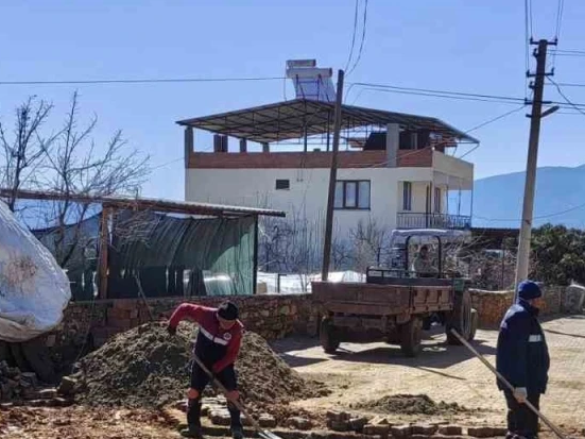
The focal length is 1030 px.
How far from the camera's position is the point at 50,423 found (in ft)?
33.7

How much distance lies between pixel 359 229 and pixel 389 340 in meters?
25.3

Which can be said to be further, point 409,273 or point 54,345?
point 409,273

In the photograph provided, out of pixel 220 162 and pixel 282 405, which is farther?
pixel 220 162

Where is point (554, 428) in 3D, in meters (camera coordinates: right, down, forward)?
(2.06, 1.64, 7.91)

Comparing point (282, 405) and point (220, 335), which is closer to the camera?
point (220, 335)

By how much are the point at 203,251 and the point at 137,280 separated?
7.66 feet

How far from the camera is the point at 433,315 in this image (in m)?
19.0

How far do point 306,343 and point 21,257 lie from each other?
7329 mm

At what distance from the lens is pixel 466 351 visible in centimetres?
1880

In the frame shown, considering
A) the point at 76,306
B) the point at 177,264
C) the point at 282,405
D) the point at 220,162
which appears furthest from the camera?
the point at 220,162

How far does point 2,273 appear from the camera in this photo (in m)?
12.7

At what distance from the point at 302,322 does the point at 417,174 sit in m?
25.8

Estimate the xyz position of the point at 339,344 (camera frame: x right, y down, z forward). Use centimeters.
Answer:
(85, 227, 1841)

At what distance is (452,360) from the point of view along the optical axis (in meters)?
17.1

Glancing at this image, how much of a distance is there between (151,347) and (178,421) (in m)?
1.95

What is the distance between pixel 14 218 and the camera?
13594mm

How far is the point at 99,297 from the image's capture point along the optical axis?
15.4 metres

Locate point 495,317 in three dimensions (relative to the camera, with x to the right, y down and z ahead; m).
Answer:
(5.33, 2.57, 26.73)

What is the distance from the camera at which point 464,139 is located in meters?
49.0

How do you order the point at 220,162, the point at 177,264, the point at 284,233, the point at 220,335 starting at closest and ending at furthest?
the point at 220,335
the point at 177,264
the point at 284,233
the point at 220,162

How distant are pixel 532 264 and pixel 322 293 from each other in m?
22.9

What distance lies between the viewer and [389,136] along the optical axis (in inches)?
1791
